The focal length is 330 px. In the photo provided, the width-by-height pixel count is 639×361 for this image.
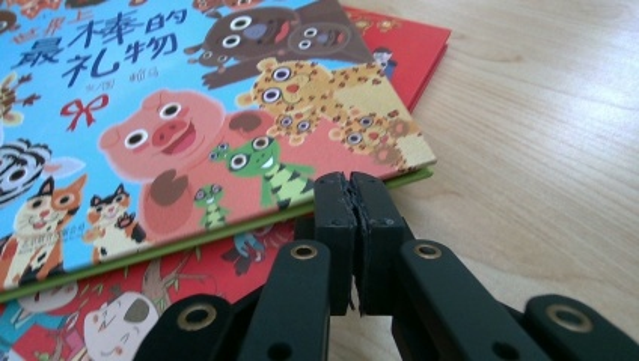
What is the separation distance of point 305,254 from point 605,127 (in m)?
0.158

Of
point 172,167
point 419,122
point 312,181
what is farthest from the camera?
point 419,122

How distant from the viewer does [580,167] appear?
13.6 centimetres

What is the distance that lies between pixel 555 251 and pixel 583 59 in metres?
0.116

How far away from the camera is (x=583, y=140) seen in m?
0.143

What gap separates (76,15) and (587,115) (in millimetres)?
287

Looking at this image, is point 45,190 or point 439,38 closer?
point 45,190

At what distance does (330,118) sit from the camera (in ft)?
0.373

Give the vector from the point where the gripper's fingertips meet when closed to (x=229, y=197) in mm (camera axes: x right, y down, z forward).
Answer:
(-40, 0, 3)

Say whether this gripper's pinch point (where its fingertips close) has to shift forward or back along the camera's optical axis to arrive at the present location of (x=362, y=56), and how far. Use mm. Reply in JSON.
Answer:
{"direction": "forward", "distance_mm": 32}

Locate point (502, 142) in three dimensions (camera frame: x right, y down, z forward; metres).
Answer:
(0.083, -0.017, 0.146)

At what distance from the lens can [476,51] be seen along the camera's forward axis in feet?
0.592

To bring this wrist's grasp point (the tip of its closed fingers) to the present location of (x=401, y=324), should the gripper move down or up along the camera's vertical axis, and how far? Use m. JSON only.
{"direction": "down", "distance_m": 0.025}

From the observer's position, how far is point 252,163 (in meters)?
0.106

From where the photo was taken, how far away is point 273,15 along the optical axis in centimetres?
17.5

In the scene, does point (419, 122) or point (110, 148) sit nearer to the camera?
point (110, 148)

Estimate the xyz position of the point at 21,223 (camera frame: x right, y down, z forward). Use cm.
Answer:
(-10.7, 1.6, 11.8)

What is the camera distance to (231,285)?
9.6 cm

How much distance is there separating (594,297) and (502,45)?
0.136 meters

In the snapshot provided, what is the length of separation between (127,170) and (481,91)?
16.6 centimetres

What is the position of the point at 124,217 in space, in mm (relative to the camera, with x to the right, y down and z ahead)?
(-69, 13, 115)

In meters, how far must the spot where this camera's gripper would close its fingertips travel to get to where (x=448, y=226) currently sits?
0.046

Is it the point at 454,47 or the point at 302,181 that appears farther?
the point at 454,47

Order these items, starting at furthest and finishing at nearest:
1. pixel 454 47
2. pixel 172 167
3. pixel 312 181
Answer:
1. pixel 454 47
2. pixel 172 167
3. pixel 312 181

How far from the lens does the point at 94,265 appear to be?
4.25 inches

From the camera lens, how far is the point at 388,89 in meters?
0.126

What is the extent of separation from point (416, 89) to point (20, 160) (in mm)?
175
